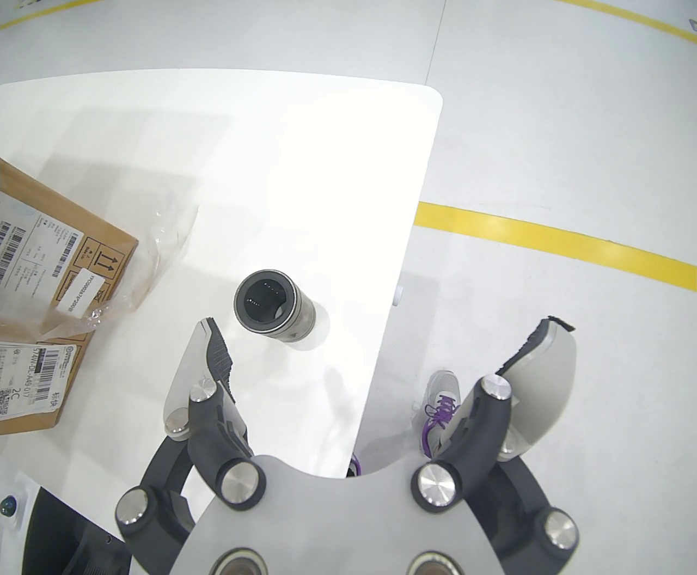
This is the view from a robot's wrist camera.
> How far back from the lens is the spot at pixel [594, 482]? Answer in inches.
27.4 inches.
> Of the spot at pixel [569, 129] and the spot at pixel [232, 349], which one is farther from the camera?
The spot at pixel [569, 129].
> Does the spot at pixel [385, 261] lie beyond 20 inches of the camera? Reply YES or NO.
NO.
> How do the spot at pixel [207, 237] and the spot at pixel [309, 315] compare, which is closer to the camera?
The spot at pixel [309, 315].
